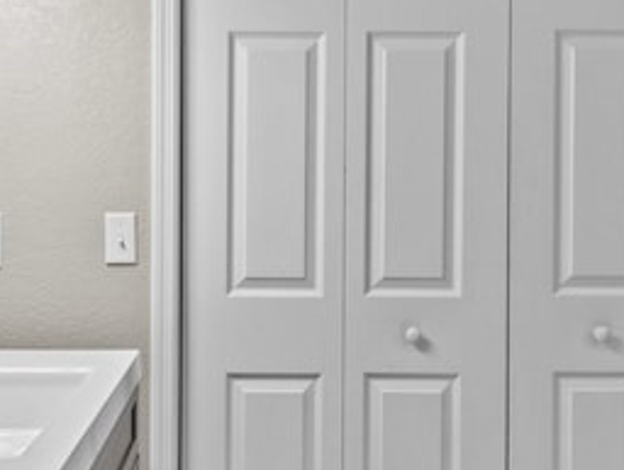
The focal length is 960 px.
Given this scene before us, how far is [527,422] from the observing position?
7.45ft

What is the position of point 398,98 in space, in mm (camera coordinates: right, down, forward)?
(193, -312, 2218)

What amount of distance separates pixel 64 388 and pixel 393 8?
1140 millimetres

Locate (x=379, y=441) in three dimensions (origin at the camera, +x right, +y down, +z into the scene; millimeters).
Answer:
(150, 476, 2244)

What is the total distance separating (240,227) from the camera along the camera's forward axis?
2.21 meters

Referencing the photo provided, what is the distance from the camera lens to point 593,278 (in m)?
2.27

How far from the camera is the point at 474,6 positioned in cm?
222

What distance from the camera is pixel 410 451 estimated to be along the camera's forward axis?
7.37ft

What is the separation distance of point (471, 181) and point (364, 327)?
41 cm

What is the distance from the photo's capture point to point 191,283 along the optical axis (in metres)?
2.21

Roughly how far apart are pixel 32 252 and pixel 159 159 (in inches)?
14.5

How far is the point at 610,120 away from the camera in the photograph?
2.26 metres

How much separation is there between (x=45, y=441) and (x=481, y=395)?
4.39ft

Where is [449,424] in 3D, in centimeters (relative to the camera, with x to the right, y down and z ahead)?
(31, 44, 226)

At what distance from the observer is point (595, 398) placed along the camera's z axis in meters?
2.28

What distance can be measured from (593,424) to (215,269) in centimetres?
94

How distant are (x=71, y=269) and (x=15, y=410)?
577mm

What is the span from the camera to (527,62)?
2235mm
